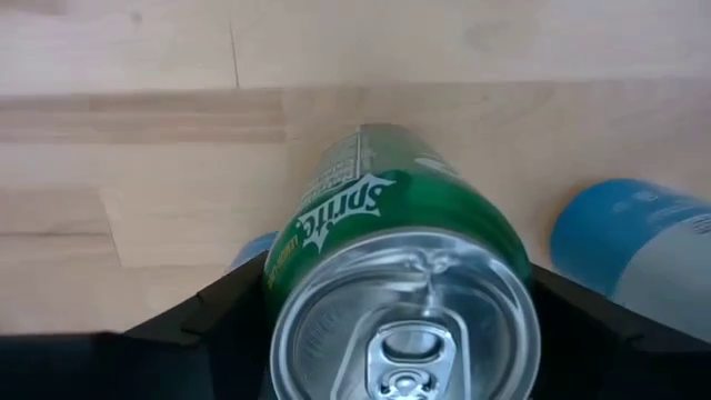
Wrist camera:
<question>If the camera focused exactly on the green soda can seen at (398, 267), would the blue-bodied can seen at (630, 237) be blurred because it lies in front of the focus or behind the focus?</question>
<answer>behind the focus</answer>
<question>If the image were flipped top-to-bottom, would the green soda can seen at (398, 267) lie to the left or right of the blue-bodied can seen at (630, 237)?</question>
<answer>left</answer>
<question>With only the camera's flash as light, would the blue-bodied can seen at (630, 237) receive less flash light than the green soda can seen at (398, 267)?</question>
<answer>yes</answer>
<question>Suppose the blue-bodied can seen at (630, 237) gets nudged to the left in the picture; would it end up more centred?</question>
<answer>yes</answer>
